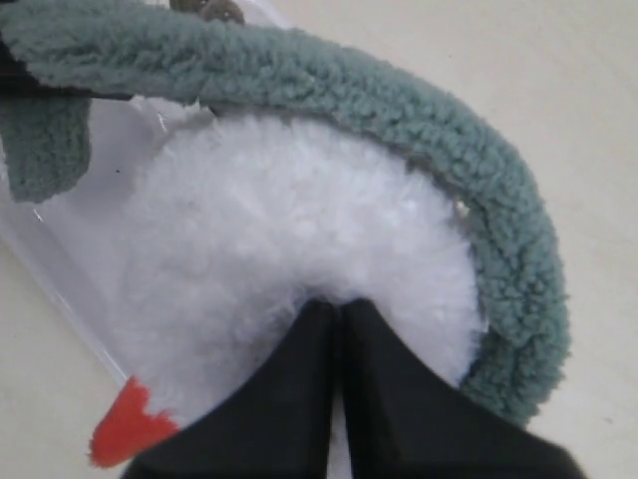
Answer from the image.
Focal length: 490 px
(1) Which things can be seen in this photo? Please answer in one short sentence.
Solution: A fluffy white object with a red part, a fuzzy grey-green strip, a clear plastic item and dark gripper fingers are in view, all over a pale surface.
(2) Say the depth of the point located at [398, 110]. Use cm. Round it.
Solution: 10
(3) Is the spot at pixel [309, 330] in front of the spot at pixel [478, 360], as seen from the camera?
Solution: yes
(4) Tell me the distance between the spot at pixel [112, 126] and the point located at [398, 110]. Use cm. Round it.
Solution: 22
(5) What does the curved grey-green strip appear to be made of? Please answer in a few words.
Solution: Fuzzy, fleece-like fabric.
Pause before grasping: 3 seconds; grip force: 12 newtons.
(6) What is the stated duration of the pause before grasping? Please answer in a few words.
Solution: 3 seconds.
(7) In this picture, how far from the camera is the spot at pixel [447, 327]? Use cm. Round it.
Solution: 12
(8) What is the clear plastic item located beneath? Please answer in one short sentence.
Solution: The clear plastic item is partly beneath the fluffy white object.
